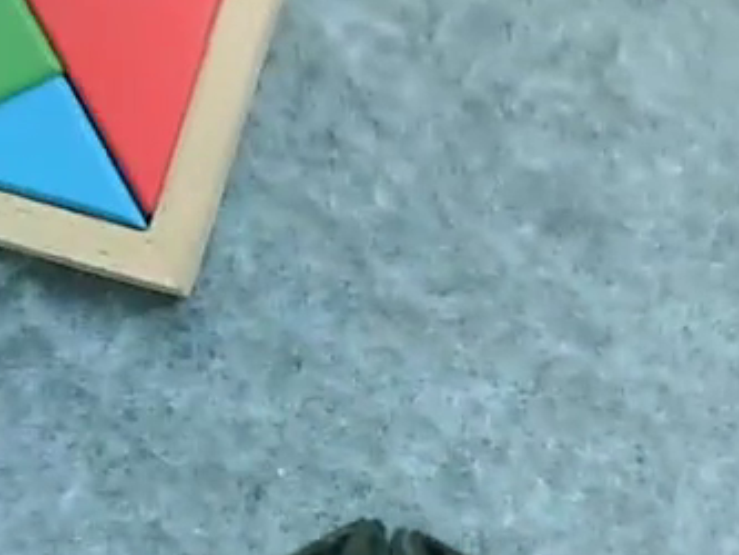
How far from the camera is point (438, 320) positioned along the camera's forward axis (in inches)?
7.94

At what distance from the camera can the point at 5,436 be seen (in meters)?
0.195

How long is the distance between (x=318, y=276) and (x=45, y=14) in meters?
0.071

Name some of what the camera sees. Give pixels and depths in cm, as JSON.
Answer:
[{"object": "tray", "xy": [231, 74], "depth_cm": 20.3}]

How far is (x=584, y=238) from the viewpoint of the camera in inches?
8.12

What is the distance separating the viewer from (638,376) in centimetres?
20.0

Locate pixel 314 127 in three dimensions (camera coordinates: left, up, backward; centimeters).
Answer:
(1.1, 3.0, -21.0)

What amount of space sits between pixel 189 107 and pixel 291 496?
7.8cm

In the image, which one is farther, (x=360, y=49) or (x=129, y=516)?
(x=360, y=49)

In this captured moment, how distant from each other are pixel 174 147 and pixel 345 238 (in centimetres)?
3.7

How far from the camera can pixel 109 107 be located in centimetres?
19.9

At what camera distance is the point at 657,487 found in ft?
0.643

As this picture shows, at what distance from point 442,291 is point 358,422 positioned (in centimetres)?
3.2

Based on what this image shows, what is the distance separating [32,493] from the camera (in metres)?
0.192

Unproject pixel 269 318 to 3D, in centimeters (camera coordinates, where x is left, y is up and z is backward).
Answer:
(2.0, -0.8, -20.1)

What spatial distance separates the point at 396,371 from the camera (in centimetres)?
19.9
